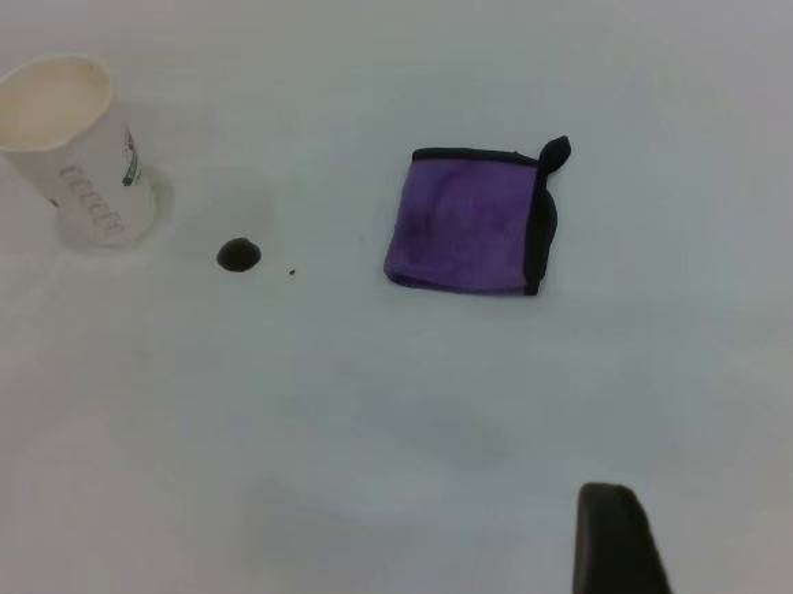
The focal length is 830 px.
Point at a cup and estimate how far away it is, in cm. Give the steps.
Position in the image: (65, 136)
Edge pixels: (35, 61), (104, 244)
Span in the image = sqrt((104 - 35)**2 + (244 - 61)**2) = 196 px
True span ~ 13.2 cm
Distance = focal length * true span / span in the image = 830 * 13.2 / 196 = 55.9 cm
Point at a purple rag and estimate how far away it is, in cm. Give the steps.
Position in the image: (475, 223)
Edge pixels: (402, 195), (555, 225)
Span in the image = sqrt((555 - 402)**2 + (225 - 195)**2) = 156 px
True span ~ 11.4 cm
Distance = focal length * true span / span in the image = 830 * 11.4 / 156 = 60.7 cm
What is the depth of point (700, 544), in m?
0.470
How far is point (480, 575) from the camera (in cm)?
47.0
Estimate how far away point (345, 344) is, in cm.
55.8
